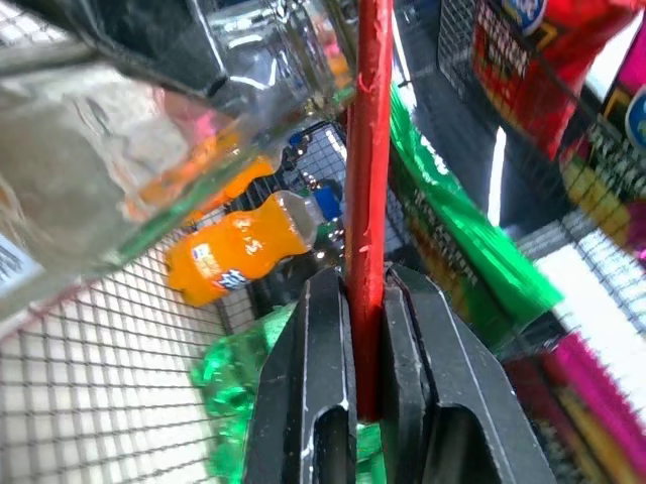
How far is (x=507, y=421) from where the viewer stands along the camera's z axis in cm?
5.7

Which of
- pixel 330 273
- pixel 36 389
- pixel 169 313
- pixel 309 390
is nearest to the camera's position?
pixel 309 390

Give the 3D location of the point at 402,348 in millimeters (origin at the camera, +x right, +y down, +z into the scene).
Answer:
(14, 18, 67)

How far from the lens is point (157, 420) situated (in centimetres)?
26.6

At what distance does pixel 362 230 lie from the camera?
0.07 metres

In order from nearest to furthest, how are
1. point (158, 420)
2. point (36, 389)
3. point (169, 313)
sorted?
point (36, 389), point (158, 420), point (169, 313)

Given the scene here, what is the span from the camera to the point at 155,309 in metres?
0.33

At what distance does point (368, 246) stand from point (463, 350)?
0.079ft

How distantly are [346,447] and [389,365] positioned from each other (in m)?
0.01

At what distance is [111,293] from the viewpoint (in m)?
0.28

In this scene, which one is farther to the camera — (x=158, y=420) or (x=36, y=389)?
(x=158, y=420)

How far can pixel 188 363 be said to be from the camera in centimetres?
34.0

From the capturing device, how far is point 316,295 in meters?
0.08

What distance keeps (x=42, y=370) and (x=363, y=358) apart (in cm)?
19.7

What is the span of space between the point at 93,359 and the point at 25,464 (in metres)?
0.07

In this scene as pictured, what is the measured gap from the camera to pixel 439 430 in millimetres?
60

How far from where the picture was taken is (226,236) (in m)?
0.35

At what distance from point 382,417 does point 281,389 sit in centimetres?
2.2

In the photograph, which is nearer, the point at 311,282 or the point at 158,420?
the point at 311,282

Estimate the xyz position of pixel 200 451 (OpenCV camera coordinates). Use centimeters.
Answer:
(-8.6, 15.6, 29.3)

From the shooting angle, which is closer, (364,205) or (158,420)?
(364,205)

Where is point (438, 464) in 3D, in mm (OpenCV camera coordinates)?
(19, 35, 62)

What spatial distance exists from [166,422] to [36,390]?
0.338ft
